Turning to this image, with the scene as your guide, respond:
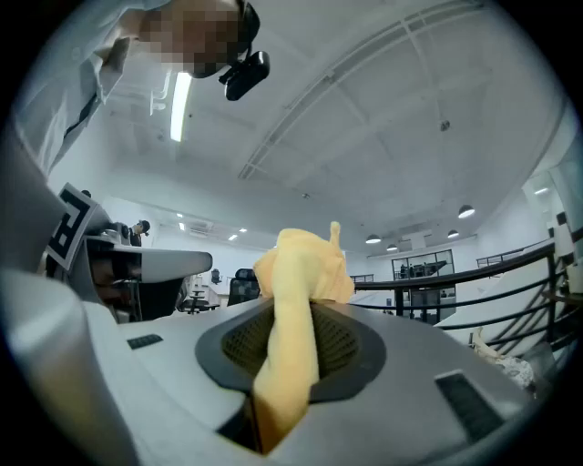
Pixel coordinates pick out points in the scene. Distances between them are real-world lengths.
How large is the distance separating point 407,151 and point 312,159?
2169 mm

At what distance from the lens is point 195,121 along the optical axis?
5.855 ft

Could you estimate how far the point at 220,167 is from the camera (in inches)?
116.90

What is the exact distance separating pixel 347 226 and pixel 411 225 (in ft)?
9.969

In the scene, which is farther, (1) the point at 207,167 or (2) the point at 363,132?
(1) the point at 207,167

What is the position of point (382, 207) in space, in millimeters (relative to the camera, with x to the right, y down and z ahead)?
(3136, -818, 4323)

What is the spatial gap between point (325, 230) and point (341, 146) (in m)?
2.876

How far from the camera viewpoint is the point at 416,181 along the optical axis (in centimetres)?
294.7

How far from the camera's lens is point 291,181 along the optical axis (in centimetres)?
364.4

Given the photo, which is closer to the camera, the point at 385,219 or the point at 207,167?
the point at 207,167

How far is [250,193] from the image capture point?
3.395 metres

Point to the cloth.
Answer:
(296, 309)

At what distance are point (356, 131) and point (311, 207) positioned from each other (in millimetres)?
2657

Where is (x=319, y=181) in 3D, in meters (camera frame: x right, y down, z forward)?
(0.723, -1.329, 3.605)

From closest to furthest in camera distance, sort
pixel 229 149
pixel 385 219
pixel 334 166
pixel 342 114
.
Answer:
1. pixel 342 114
2. pixel 229 149
3. pixel 334 166
4. pixel 385 219

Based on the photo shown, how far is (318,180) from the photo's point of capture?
3.567m

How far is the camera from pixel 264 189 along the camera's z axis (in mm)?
3630

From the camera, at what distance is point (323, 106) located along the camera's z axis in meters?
1.763
